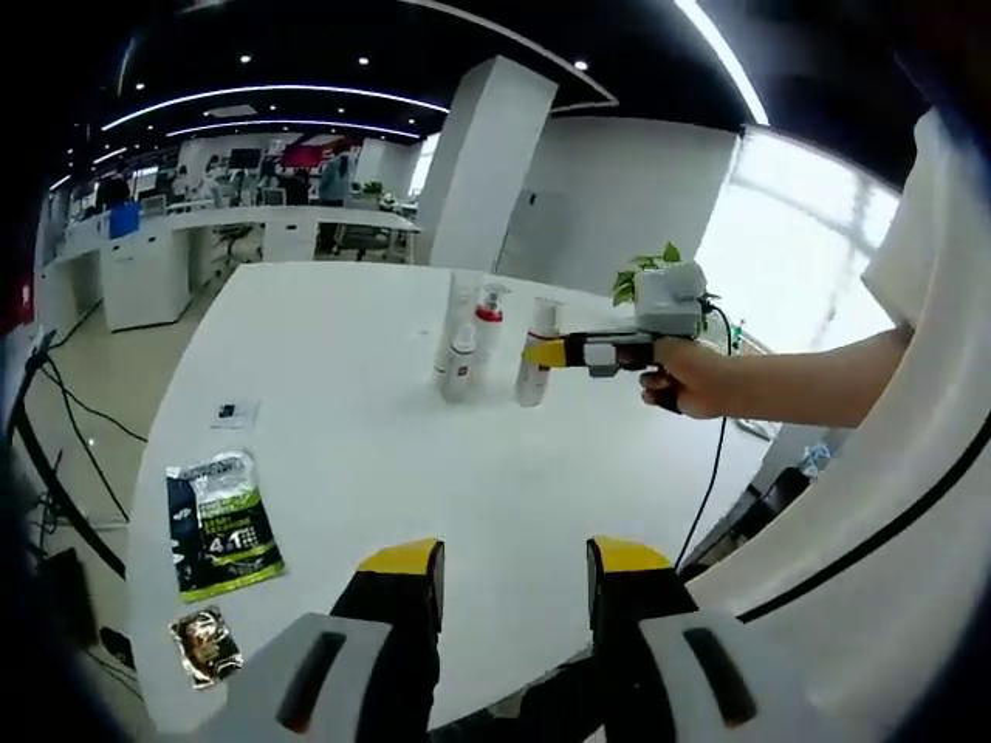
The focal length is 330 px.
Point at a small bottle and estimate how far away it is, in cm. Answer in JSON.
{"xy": [462, 341], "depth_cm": 43.2}
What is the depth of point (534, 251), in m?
3.432
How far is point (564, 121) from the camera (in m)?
2.828
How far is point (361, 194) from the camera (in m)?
3.059
